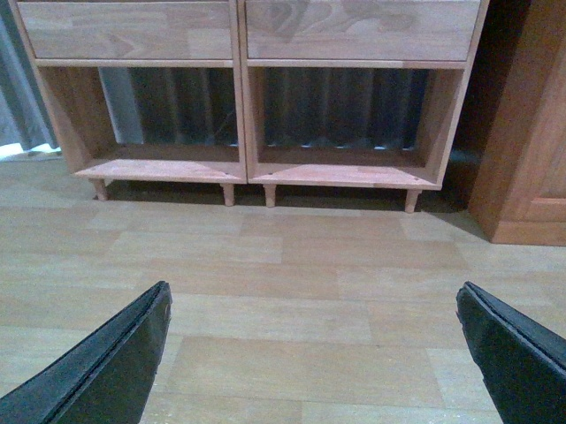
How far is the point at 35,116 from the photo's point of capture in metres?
1.412

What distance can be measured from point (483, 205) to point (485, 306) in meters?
1.105

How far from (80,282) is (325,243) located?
642 mm

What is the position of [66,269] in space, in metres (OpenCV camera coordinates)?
(-0.562, 0.140, 0.908)

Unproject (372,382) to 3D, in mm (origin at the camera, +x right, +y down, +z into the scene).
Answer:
(164, 306, 641)

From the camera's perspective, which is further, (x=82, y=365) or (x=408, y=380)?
(x=408, y=380)

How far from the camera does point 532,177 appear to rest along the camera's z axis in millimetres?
893

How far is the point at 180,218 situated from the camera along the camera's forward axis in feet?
3.644

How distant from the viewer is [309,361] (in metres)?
0.680

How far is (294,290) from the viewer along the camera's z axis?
2.782 feet

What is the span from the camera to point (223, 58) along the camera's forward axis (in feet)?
2.979

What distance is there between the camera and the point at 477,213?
108.1 cm

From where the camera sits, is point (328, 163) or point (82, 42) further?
point (328, 163)

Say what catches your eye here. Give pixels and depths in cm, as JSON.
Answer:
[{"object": "brown wooden cabinet", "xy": [526, 132], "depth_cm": 84.3}]

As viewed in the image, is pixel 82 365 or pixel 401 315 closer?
pixel 82 365

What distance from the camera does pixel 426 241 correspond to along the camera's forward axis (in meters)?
1.005

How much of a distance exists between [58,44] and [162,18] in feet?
0.971

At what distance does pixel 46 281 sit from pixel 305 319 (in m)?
0.652
